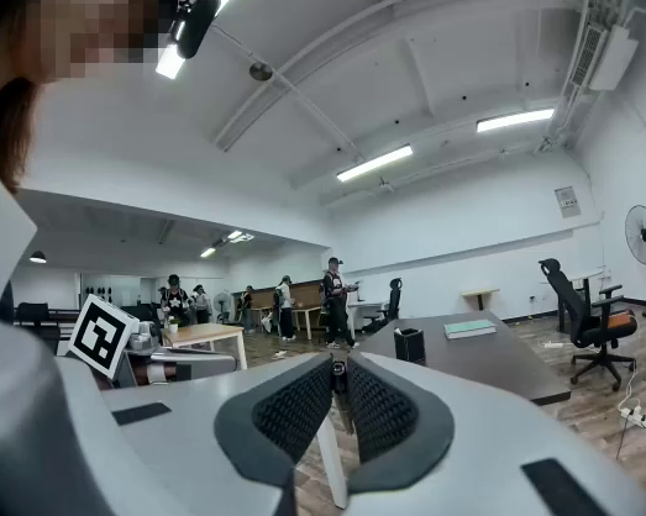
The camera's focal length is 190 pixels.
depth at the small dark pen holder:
0.61 metres
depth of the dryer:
not in the image
